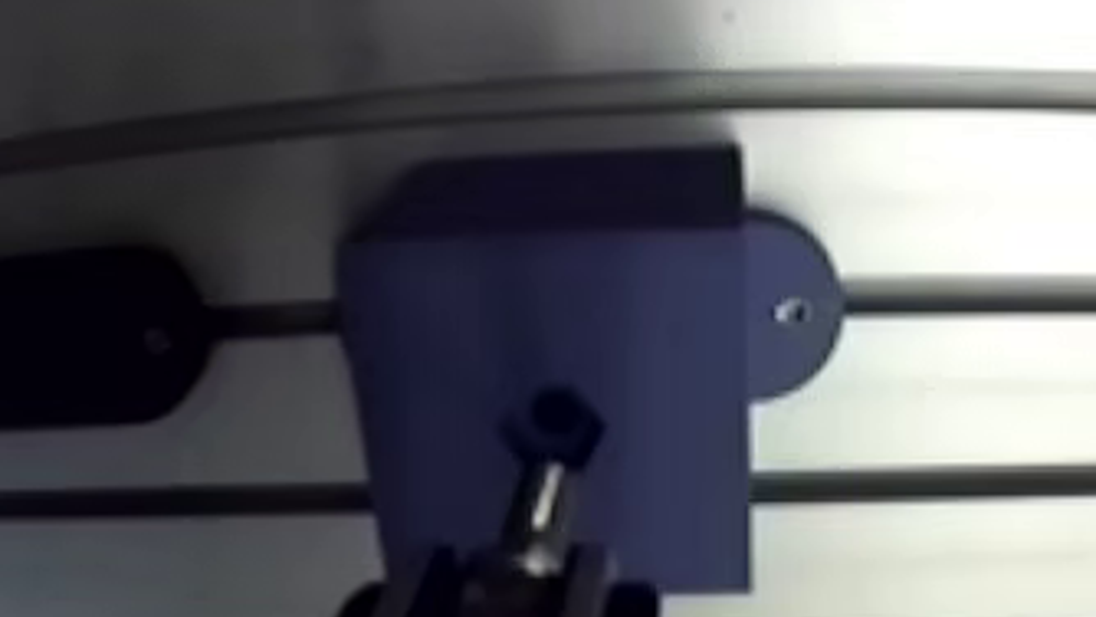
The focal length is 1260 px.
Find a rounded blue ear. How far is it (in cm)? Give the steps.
Pixel: (799, 303)
Edges: (792, 226), (798, 387)
Apparent size = sqrt((798 - 792)^2 + (387 - 226)^2) = 161 px
Physical size: about 3.8 cm
Depth = focal length * physical size / apparent size = 1260 * 3.8 / 161 = 29.7 cm
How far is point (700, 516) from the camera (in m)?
0.242
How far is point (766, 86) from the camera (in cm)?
27.7
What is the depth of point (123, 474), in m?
0.317
